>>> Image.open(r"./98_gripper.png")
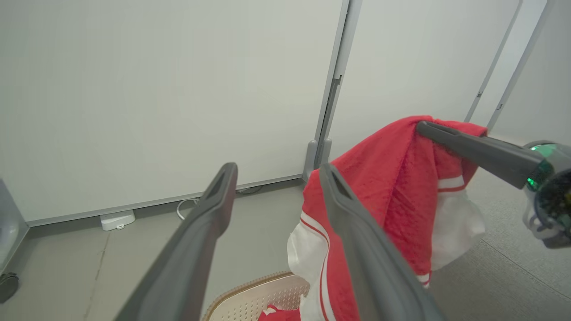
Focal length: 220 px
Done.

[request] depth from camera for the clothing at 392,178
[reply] 18 cm
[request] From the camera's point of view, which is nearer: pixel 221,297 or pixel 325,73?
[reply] pixel 221,297
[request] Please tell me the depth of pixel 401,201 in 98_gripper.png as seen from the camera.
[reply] 19 cm
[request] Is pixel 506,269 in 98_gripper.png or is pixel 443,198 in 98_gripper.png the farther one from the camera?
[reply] pixel 506,269 in 98_gripper.png
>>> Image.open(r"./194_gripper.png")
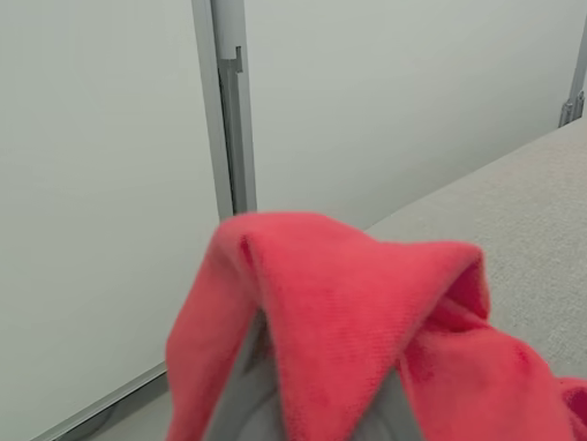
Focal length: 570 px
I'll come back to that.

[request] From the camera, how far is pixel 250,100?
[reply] 80 cm
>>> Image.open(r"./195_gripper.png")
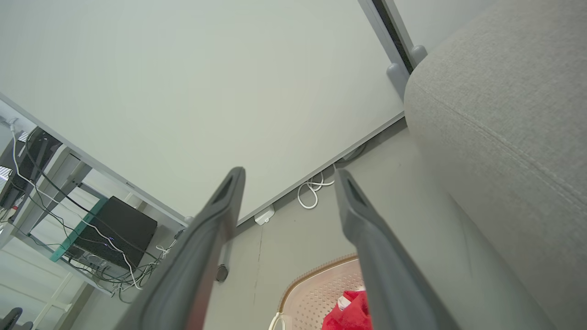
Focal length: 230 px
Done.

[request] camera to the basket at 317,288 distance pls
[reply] 50 cm
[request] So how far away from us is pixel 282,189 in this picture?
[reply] 91 cm
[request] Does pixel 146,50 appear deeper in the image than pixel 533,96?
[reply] yes
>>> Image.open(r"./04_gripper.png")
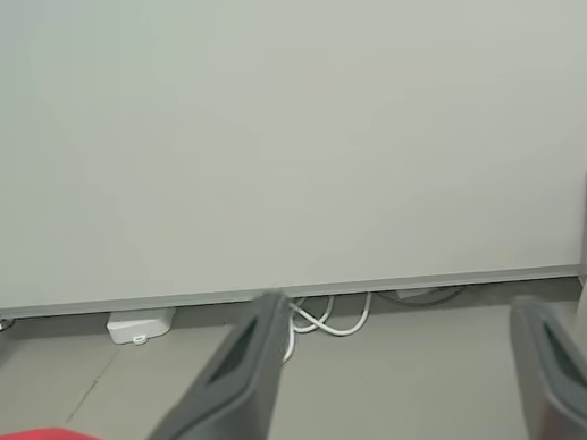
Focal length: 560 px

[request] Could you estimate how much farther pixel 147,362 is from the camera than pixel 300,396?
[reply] 14 cm
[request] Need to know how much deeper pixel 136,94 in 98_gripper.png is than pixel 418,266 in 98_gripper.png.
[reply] 37 cm
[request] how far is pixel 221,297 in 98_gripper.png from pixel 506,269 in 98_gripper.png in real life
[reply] 48 cm
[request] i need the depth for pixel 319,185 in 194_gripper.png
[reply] 96 cm
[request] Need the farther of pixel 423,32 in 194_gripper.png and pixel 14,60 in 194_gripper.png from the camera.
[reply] pixel 423,32 in 194_gripper.png
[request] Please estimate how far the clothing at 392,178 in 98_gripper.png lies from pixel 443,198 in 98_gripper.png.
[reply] 4 cm
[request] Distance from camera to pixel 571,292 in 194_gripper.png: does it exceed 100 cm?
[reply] no
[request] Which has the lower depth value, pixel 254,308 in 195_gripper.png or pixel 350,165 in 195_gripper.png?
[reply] pixel 254,308 in 195_gripper.png
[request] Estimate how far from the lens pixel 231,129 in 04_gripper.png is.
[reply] 74 cm
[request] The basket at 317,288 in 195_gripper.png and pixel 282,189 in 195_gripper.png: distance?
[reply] 45 cm
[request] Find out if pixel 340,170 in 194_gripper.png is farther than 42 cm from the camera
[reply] yes
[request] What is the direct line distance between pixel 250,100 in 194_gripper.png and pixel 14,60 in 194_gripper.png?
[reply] 31 cm
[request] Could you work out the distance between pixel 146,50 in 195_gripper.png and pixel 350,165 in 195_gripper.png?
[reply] 75 cm
